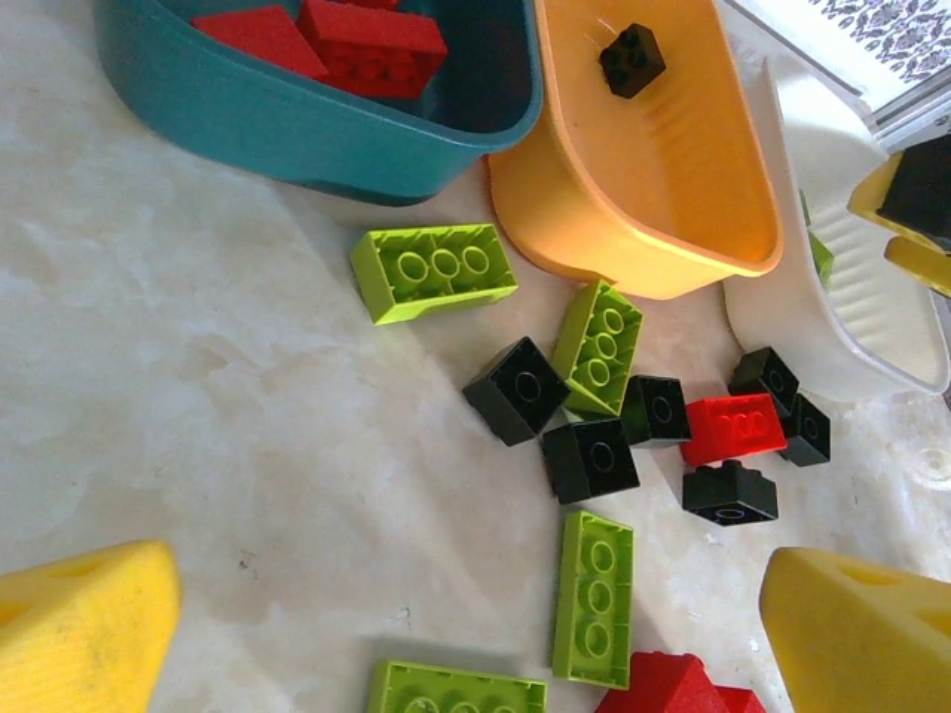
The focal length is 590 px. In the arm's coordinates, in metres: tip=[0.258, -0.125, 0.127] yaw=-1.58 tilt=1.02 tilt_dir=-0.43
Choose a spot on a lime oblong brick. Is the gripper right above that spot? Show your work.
Lime oblong brick: at (413, 274)
Going straight down, the gripper lands at: (265, 600)
Offset right in the picture ≈ 0.037 m
Offset up in the picture ≈ 0.122 m
Picture right, in the arm's axes = (cos(yaw), sin(yaw)) = (cos(-1.58), sin(-1.58)) = (-0.009, -1.000)
Picture up, in the arm's axes = (-sin(yaw), cos(yaw)) = (1.000, -0.009)
Move = offset right × picture right + offset up × picture up = 0.037 × (-0.009, -1.000) + 0.122 × (1.000, -0.009) = (0.122, -0.038) m
New position = tip + move = (0.258, -0.125) + (0.122, -0.038) = (0.380, -0.163) m
Distance to move = √(0.122² + (-0.038)²) = 0.128 m
Lined up (within 0.02 m)? 0.128 ≥ 0.02, so no
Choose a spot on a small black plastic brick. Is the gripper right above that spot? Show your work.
Small black plastic brick: at (589, 461)
Going straight down, the gripper lands at: (265, 600)
Offset right in the picture ≈ 0.120 m
Offset up in the picture ≈ 0.057 m
Picture right, in the arm's axes = (cos(yaw), sin(yaw)) = (cos(-1.58), sin(-1.58)) = (-0.009, -1.000)
Picture up, in the arm's axes = (-sin(yaw), cos(yaw)) = (1.000, -0.009)
Move = offset right × picture right + offset up × picture up = 0.120 × (-0.009, -1.000) + 0.057 × (1.000, -0.009) = (0.056, -0.121) m
New position = tip + move = (0.258, -0.125) + (0.056, -0.121) = (0.314, -0.246) m
Distance to move = √(0.056² + (-0.121)²) = 0.133 m
Lined up (within 0.02 m)? 0.133 ≥ 0.02, so no
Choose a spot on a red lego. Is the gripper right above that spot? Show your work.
Red lego: at (378, 52)
Going straight down, the gripper lands at: (265, 600)
Offset right in the picture ≈ 0.005 m
Offset up in the picture ≈ 0.212 m
Picture right, in the arm's axes = (cos(yaw), sin(yaw)) = (cos(-1.58), sin(-1.58)) = (-0.009, -1.000)
Picture up, in the arm's axes = (-sin(yaw), cos(yaw)) = (1.000, -0.009)
Move = offset right × picture right + offset up × picture up = 0.005 × (-0.009, -1.000) + 0.212 × (1.000, -0.009) = (0.212, -0.007) m
New position = tip + move = (0.258, -0.125) + (0.212, -0.007) = (0.470, -0.132) m
Distance to move = √(0.212² + (-0.007)²) = 0.212 m
Lined up (within 0.02 m)? 0.212 ≥ 0.02, so no
